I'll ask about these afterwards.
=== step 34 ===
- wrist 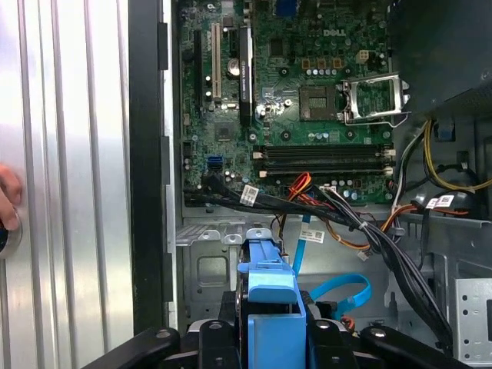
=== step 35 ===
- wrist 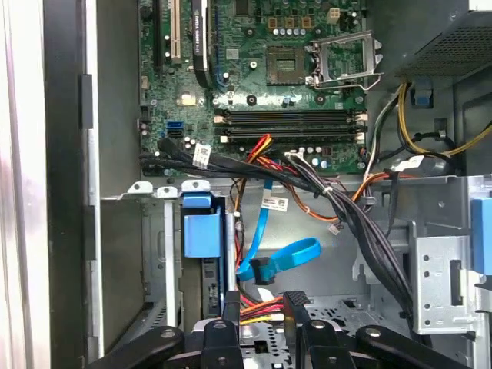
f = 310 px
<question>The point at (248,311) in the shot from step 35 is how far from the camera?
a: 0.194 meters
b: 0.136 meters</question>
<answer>a</answer>
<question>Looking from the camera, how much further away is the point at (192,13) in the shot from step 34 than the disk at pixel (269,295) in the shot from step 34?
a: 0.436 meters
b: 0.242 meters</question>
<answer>b</answer>
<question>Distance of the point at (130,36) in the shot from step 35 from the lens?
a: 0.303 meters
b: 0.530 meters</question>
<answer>a</answer>
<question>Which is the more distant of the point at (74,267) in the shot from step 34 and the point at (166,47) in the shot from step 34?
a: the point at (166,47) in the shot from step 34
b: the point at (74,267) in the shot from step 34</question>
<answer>b</answer>
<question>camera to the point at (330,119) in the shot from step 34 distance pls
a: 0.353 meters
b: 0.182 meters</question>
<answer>a</answer>
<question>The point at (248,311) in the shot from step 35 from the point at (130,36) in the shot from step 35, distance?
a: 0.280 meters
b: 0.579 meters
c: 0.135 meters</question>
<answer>a</answer>
